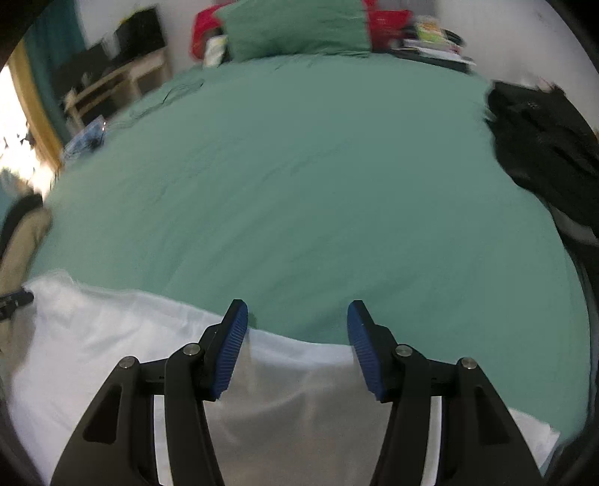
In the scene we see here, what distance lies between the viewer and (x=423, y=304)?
0.423 feet

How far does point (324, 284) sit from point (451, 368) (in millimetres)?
93

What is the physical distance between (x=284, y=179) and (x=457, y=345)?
195mm

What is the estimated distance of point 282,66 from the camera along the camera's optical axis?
54.8 centimetres

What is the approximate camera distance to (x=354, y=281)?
0.144 metres

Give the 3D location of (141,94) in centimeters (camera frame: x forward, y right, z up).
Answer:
(113.9, -118.4, 116.0)

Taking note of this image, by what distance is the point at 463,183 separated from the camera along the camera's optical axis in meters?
0.186

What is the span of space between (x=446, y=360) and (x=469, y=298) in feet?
0.157

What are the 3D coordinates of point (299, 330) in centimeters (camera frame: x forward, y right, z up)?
(13.1, 0.0, -4.9)

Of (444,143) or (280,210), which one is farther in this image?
(444,143)

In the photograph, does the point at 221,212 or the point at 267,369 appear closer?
the point at 267,369

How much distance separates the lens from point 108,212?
231 mm

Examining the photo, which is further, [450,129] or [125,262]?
[450,129]

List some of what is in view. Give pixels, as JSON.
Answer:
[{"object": "green pillow", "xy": [295, 26]}]

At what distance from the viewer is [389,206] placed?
17.7 centimetres

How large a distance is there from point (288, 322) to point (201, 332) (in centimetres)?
5.5

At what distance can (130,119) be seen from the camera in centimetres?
51.4

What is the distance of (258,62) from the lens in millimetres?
671
